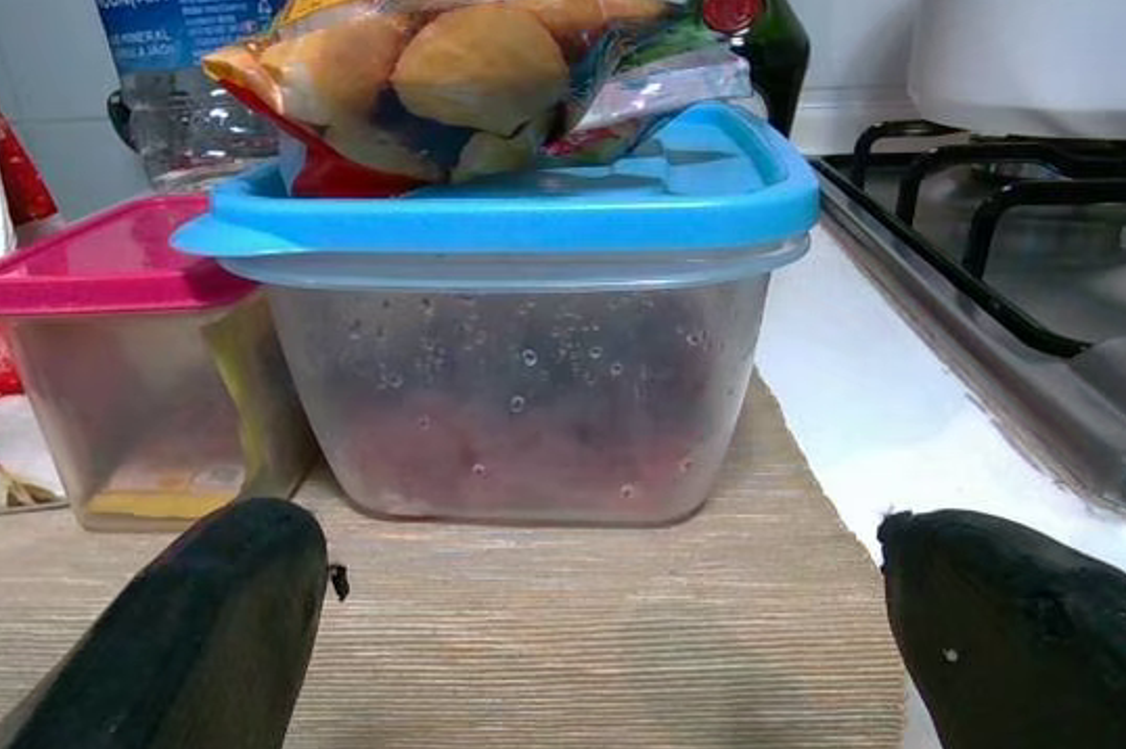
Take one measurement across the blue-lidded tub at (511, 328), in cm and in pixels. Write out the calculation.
Physical size ~ 7.4 cm
Endpoints: (491, 181), (538, 521)
Size in pixels = sqrt((538 - 491)**2 + (521 - 181)**2) = 343 px
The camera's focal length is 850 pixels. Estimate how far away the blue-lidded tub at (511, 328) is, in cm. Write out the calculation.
Distance from the camera = focal length * physical size / size in pixels = 850 * 7.4 / 343 = 18.3 cm
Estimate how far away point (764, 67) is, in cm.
50.7
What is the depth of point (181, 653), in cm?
6.4
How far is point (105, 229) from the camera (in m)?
0.21
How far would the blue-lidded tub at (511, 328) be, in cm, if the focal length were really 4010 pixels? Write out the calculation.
Distance from the camera = focal length * physical size / size in pixels = 4010 * 7.4 / 343 = 86.5 cm
